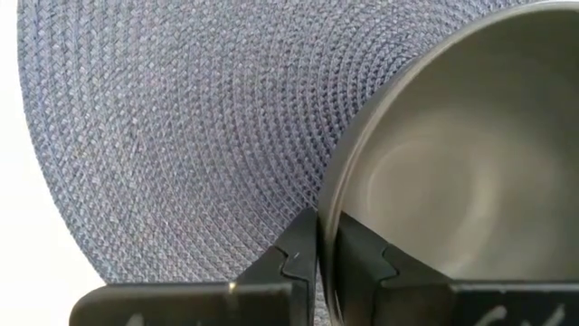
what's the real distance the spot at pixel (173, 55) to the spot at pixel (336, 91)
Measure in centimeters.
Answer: 7.8 cm
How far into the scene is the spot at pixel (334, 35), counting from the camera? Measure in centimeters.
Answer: 14.1 cm
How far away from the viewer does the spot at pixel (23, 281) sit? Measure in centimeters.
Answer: 13.4 cm
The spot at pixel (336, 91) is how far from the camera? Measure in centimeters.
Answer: 14.6 cm
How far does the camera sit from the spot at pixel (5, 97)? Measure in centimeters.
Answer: 12.3 cm
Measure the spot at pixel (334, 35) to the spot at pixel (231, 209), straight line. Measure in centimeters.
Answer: 9.9 cm
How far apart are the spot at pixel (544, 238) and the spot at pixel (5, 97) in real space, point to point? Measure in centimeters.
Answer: 25.2 cm
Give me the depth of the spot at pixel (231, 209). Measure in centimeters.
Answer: 14.5 cm
